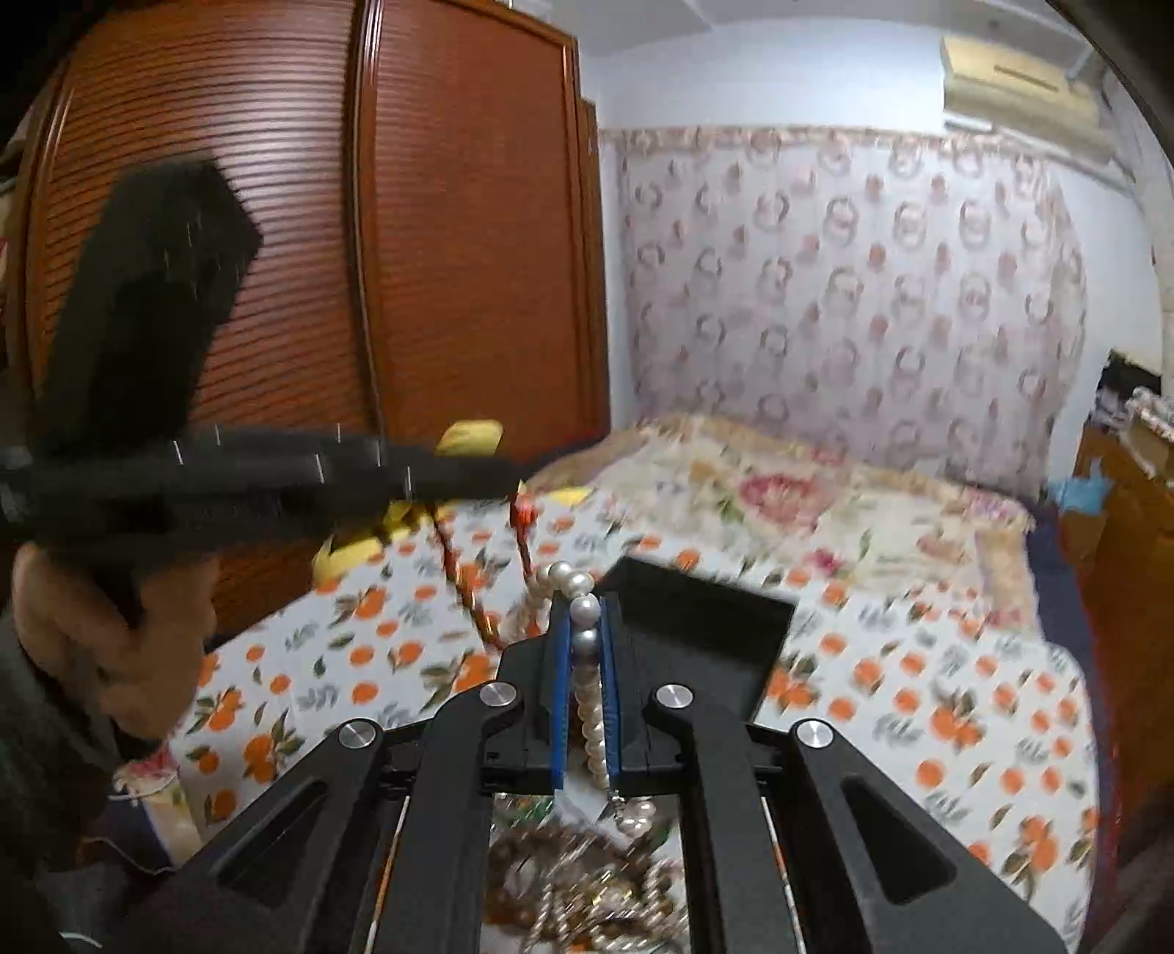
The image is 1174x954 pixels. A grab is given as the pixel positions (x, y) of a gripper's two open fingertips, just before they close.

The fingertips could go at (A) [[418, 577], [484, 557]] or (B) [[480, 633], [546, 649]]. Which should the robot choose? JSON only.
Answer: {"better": "A", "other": "slips"}

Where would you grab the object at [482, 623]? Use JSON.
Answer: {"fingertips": [[423, 587], [486, 568]]}

